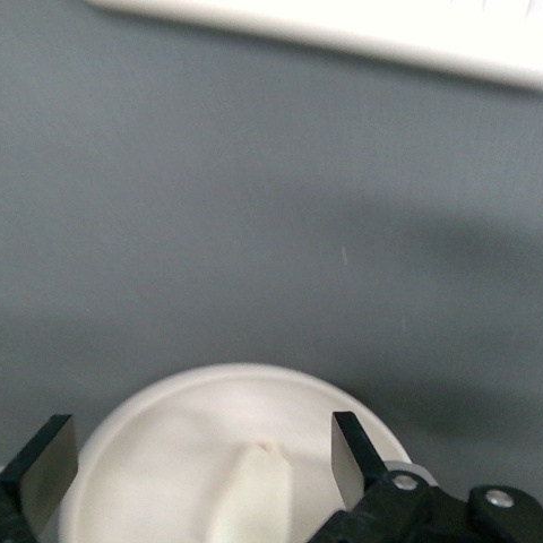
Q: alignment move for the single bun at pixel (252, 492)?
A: 22 millimetres to the right and 71 millimetres down, then it's aligned.
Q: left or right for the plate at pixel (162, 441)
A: The answer is left.
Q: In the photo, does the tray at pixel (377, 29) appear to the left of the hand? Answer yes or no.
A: no
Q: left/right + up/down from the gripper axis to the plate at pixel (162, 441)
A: The in-plane displacement from the gripper axis to the plate at pixel (162, 441) amounts to 32 millimetres to the left and 43 millimetres down.
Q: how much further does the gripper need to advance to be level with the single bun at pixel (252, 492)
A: That'd be 83 millimetres.
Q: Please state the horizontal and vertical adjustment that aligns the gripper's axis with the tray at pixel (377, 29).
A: The alignment correction needed for the tray at pixel (377, 29) in the gripper frame is 88 millimetres to the right and 189 millimetres up.
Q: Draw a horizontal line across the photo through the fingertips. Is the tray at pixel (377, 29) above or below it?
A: The tray at pixel (377, 29) appears above the fingertips in the photo.
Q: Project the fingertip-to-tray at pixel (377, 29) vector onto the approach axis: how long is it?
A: 89 millimetres.
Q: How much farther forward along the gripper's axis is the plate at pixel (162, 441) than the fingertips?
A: About 89 millimetres along the axis.
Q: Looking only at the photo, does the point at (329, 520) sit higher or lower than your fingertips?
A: The point at (329, 520) is lower in the photo.
